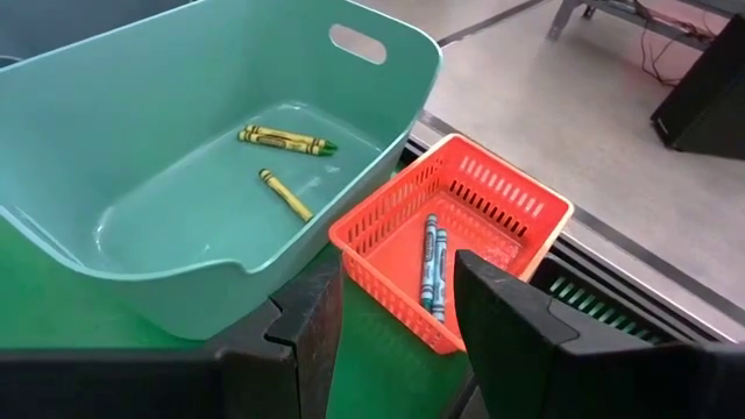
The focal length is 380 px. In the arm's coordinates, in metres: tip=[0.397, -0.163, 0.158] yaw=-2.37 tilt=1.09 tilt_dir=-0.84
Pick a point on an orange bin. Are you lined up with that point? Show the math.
Orange bin: pixel (460, 239)
Spot straight below the gripper: (369, 414)
Offset right in the image ~ 0.075 m
Offset up in the image ~ 0.132 m
Image right, in the arm's axes = (cos(yaw), sin(yaw)) = (cos(-2.37), sin(-2.37)) = (-0.717, -0.697)
Image up, in the arm's axes = (-sin(yaw), cos(yaw)) = (0.697, -0.717)
Move = offset right * image right + offset up * image up = 0.075 * (-0.717, -0.697) + 0.132 * (0.697, -0.717) = (0.038, -0.147) m
Goal = tip + move = (0.397, -0.163) + (0.038, -0.147) = (0.435, -0.310) m
Distance to move = sqrt(0.038**2 + (-0.147)**2) = 0.152 m
Lined up (within 0.02 m)? 0.152 >= 0.02, so no
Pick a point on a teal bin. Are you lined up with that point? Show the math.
Teal bin: pixel (210, 175)
Spot straight below the gripper: (369, 414)
Offset right in the image ~ -0.142 m
Offset up in the image ~ 0.183 m
Image right, in the arm's axes = (cos(yaw), sin(yaw)) = (cos(-2.37), sin(-2.37)) = (-0.717, -0.697)
Image up, in the arm's axes = (-sin(yaw), cos(yaw)) = (0.697, -0.717)
Move = offset right * image right + offset up * image up = -0.142 * (-0.717, -0.697) + 0.183 * (0.697, -0.717) = (0.229, -0.032) m
Goal = tip + move = (0.397, -0.163) + (0.229, -0.032) = (0.626, -0.195) m
Distance to move = sqrt(0.229**2 + (-0.032)**2) = 0.231 m
Lined up (within 0.02 m)? 0.231 >= 0.02, so no
